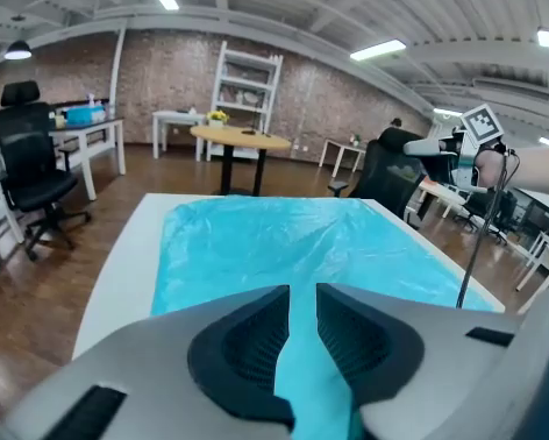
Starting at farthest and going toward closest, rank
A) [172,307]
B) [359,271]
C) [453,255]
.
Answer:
[453,255] > [359,271] > [172,307]

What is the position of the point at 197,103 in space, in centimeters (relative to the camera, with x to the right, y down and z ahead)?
(-158.3, -220.8, 287.6)

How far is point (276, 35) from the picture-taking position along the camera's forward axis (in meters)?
2.341

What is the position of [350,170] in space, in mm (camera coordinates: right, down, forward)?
(2096, -1349, 4403)

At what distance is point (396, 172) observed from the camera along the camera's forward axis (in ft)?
3.559

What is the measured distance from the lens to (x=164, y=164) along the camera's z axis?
2.511 metres

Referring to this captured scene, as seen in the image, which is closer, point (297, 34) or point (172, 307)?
point (172, 307)

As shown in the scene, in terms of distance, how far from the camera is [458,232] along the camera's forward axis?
224.8 centimetres

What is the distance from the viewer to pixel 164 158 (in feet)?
8.835

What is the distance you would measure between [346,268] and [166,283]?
1.003ft

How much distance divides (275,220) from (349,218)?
9.22 inches

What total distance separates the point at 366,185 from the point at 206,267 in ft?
4.383

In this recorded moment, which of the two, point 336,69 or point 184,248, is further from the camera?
point 336,69

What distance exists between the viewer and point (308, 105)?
334.0 cm

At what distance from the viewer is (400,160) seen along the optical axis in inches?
40.89

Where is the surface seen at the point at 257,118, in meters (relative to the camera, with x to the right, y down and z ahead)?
(-0.400, -2.100, 3.288)

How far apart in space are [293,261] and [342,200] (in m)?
0.368

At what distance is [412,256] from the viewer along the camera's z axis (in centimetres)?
37.3

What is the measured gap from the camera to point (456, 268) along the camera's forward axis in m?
0.342

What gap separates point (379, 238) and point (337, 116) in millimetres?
4272

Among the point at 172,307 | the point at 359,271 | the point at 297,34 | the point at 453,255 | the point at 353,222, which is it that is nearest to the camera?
the point at 172,307

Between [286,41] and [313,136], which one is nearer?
[286,41]

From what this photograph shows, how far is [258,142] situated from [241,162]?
199.3 cm
